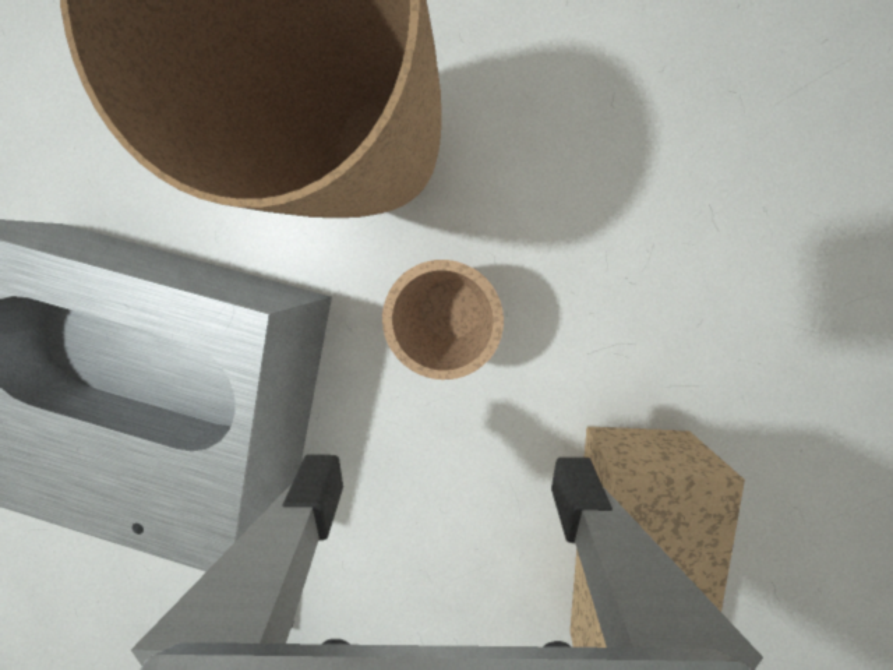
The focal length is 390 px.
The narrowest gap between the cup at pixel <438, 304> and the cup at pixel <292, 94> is 0.8in.
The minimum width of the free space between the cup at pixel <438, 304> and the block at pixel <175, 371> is 1.4in.
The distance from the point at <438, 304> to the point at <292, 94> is 3.8in.
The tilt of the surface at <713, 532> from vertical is 90°.
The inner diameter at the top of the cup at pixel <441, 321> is 1.5in.
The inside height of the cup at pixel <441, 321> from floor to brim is 1.2in.
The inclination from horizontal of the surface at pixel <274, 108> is 82°.
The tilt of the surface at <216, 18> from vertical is 4°.
